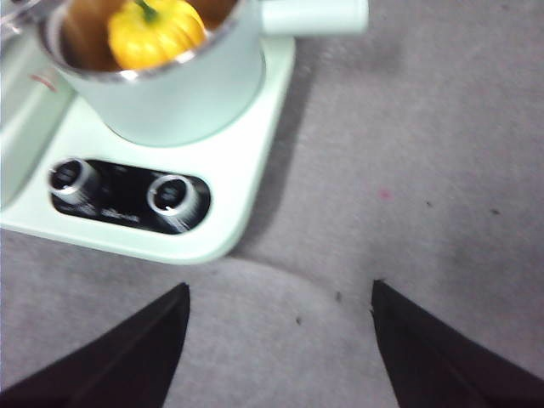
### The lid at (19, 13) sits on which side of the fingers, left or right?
left

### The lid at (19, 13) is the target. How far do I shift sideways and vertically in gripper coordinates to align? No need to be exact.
left by 21 cm and up by 10 cm

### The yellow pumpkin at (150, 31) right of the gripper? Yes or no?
no

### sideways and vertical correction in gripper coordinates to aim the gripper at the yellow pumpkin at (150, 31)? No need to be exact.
left by 10 cm and up by 9 cm

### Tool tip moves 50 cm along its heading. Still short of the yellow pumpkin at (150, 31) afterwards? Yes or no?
no

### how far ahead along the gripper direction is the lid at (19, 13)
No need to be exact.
23 cm

